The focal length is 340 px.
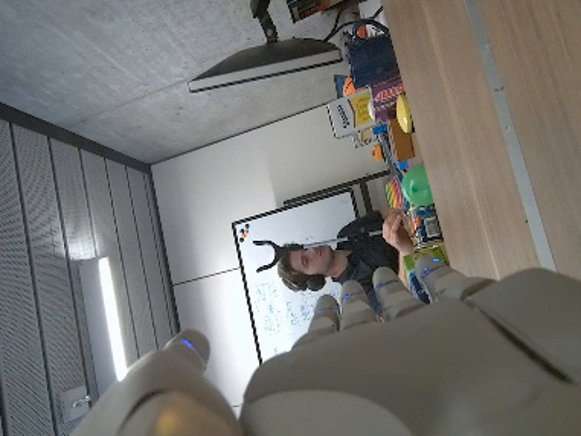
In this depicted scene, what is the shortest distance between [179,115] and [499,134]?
2.01 meters

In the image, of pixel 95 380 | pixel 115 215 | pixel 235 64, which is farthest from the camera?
pixel 115 215

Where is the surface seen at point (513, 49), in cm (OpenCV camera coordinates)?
(14.0, -9.6, 22.1)

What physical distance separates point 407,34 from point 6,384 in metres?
1.68

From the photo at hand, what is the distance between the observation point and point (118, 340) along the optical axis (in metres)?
1.66

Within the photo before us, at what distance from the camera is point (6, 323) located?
130.7 cm

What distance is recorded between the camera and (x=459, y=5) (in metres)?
0.28

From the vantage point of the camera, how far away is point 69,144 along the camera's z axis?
1869 millimetres

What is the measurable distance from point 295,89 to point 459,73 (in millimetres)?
1869

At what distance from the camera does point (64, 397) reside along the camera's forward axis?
4.668 feet

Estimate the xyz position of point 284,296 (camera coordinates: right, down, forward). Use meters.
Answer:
(-0.038, 0.435, 1.993)

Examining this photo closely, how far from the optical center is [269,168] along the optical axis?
2.40 m

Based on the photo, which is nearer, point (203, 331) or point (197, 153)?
point (203, 331)

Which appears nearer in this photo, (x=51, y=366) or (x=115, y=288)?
(x=51, y=366)

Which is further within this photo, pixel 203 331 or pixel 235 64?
pixel 203 331

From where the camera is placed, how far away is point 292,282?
1547 mm

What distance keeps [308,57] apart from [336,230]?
1.27 m

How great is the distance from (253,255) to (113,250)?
824 millimetres

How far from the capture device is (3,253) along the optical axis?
4.509 feet

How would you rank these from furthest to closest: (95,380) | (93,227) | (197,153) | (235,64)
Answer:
1. (197,153)
2. (93,227)
3. (95,380)
4. (235,64)

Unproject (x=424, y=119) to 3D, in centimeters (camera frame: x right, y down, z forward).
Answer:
(17.7, -11.8, 46.0)

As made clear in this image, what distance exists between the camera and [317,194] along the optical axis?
2.03m

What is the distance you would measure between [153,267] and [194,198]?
532 millimetres
